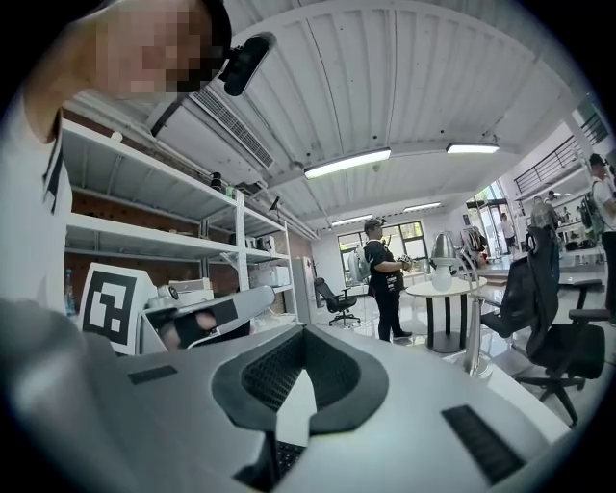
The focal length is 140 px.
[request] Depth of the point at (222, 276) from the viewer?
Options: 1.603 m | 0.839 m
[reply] 1.603 m
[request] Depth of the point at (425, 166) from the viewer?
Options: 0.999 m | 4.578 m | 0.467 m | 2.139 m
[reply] 2.139 m
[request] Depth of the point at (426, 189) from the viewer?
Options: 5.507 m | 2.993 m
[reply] 2.993 m
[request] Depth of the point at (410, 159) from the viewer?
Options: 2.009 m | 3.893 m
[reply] 2.009 m
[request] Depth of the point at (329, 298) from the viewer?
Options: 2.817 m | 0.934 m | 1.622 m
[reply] 2.817 m
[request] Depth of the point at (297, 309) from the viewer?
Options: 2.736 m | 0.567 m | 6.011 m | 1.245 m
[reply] 2.736 m
